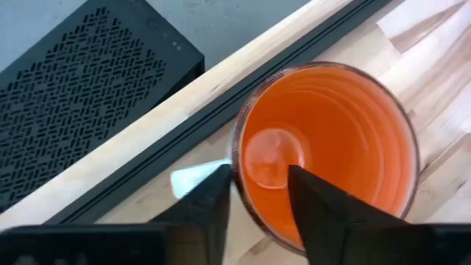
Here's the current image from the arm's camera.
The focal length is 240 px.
Would cropping away the left half of the photo leave the amber mug in it? Answer: yes
Scanning the photo from its left edge to its right, does the centre come before or after the amber mug? Answer: before
Sliding the camera sideways to get the black perforated box at (113, 61) out of the shot quickest, which way should it move, left or right? Answer: right
